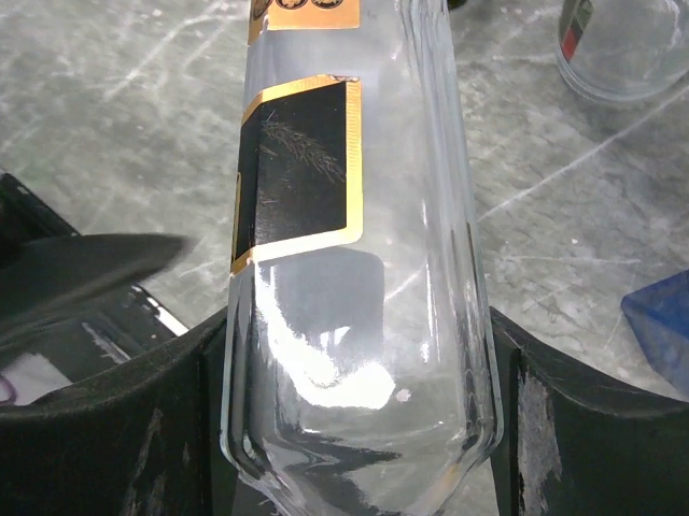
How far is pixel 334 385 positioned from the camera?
4.01 inches

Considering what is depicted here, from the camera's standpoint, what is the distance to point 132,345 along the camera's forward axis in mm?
448

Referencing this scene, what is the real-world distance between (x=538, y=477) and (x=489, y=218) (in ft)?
0.895

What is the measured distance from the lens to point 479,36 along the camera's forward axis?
0.342m

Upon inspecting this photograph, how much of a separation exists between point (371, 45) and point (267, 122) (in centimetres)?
3.8

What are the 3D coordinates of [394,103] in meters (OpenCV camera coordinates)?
(0.014, -0.042, 0.126)

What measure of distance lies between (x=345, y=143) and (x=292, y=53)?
36 millimetres

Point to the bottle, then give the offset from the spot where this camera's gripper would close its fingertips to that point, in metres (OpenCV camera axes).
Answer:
[355,270], offset (-0.006, -0.015, -0.039)

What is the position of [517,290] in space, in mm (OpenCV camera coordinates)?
(130, 25, 340)

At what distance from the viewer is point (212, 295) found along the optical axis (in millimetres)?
422

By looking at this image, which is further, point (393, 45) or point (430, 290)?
point (393, 45)

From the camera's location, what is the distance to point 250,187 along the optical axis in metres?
0.124

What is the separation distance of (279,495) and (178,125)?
0.383 m

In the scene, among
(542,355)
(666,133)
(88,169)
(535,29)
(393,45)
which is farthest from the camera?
(88,169)

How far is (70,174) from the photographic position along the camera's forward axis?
0.467m

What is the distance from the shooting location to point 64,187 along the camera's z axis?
1.541 feet

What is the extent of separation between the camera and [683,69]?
0.260 m

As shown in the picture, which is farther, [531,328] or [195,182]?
[195,182]
